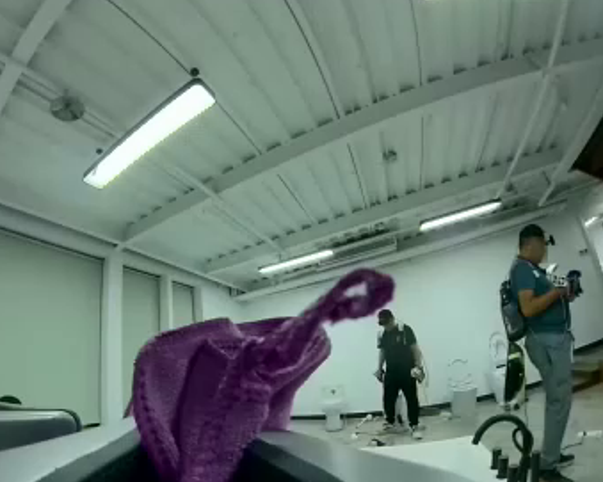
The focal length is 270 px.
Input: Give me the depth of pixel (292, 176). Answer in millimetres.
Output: 3084 millimetres
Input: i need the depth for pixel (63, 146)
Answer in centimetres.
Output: 168.8 centimetres
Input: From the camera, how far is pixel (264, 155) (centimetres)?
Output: 260.3 centimetres
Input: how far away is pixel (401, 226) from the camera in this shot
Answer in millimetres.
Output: 4780 millimetres
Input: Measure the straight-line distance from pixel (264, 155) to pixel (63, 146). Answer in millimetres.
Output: 1849 millimetres
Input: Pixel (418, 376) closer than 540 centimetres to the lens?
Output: yep
